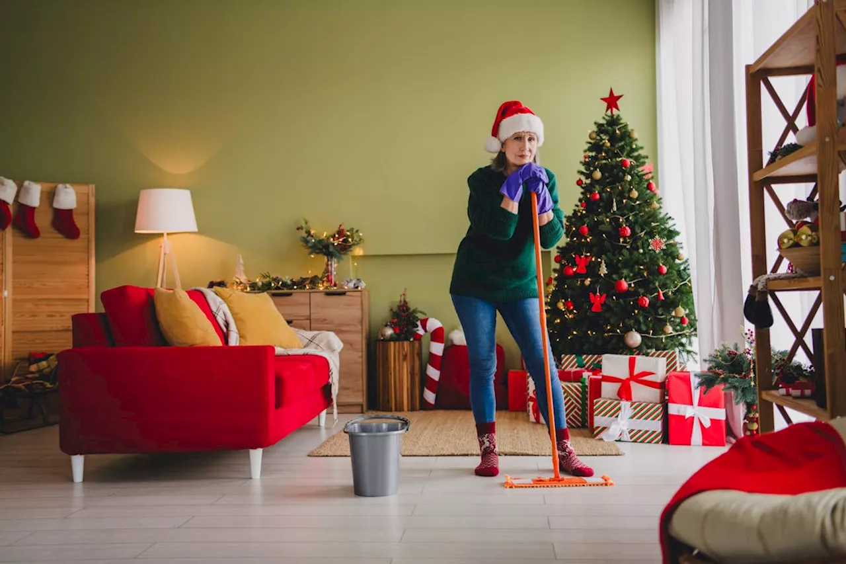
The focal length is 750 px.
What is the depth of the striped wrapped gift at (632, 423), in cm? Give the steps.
Opposite edges: (590, 418), (664, 425)
Actual size ≈ 38.3 cm
Apparent size = √((664 - 590)² + (425 - 418)²) = 74 px
Depth = focal length · actual size / apparent size = 750 · 38.3 / 74 = 388.2 cm
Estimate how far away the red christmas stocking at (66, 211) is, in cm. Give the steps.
Opposite edges: (61, 183), (67, 238)
Actual size ≈ 39.9 cm
Apparent size = √((67 - 61)² + (238 - 183)²) = 55 px
Depth = focal length · actual size / apparent size = 750 · 39.9 / 55 = 544.1 cm
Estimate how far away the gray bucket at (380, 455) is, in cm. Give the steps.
Opposite edges: (376, 415), (376, 497)
Actual size ≈ 30.0 cm
Apparent size = 497 - 415 = 82 px
Depth = focal length · actual size / apparent size = 750 · 30.0 / 82 = 274.4 cm
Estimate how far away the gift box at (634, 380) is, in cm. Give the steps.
Opposite edges: (601, 378), (665, 378)
Actual size ≈ 33.8 cm
Apparent size = 665 - 601 = 64 px
Depth = focal length · actual size / apparent size = 750 · 33.8 / 64 = 396.1 cm
